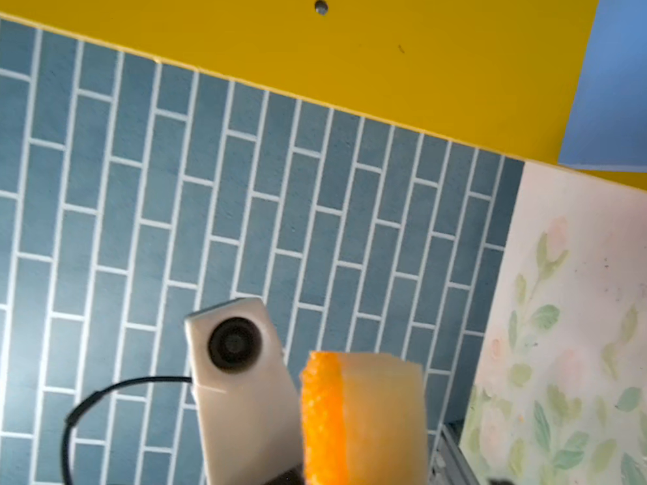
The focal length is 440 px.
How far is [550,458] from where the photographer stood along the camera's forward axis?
38.1 centimetres

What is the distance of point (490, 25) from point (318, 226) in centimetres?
41.1

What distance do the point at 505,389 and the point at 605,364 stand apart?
167 millimetres

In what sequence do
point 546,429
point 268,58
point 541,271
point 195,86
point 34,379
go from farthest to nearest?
1. point 34,379
2. point 195,86
3. point 541,271
4. point 546,429
5. point 268,58

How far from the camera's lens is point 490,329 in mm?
545

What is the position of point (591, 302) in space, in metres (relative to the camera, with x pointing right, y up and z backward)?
(0.243, -0.051, -0.361)

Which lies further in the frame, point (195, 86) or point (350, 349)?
point (350, 349)

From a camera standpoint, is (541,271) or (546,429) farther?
(541,271)

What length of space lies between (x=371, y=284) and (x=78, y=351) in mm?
368

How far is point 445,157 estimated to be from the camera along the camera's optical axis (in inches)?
23.08

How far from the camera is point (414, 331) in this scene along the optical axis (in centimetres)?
62.0

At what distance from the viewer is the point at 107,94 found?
0.56m

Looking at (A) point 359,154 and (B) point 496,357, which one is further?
(A) point 359,154

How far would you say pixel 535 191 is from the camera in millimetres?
490

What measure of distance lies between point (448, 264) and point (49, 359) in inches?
20.31

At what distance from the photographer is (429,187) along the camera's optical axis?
592 millimetres

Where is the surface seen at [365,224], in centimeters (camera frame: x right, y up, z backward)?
(6.2, 2.1, -59.3)

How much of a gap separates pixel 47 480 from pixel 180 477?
0.516 feet

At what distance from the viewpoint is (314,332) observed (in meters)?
0.61

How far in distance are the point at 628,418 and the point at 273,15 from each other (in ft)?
1.13

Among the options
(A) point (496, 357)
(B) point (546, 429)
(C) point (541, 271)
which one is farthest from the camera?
(A) point (496, 357)

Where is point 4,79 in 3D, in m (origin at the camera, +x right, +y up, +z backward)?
(-0.336, 0.165, -0.554)

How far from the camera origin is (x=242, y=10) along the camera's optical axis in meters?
0.19
